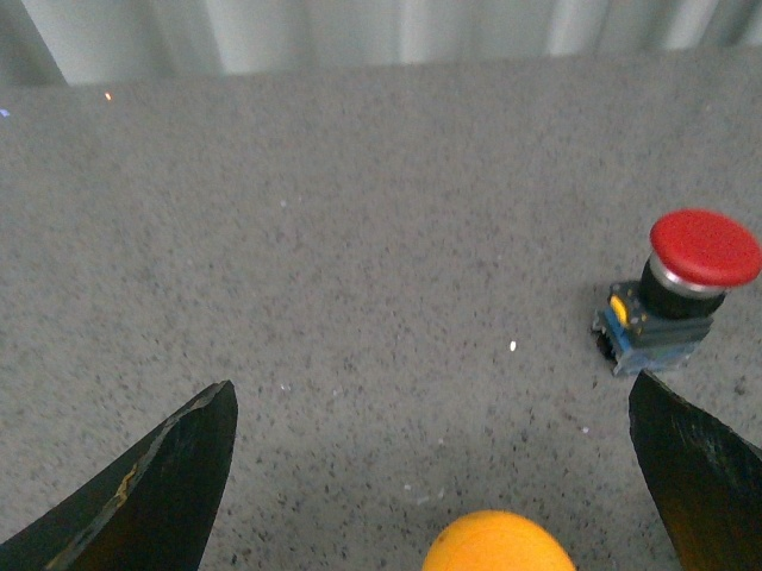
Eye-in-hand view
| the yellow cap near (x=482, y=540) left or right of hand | right |
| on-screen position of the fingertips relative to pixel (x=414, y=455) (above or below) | above |
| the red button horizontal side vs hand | right |
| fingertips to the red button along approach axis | 7.7 cm |
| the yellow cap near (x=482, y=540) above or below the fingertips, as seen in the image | below |
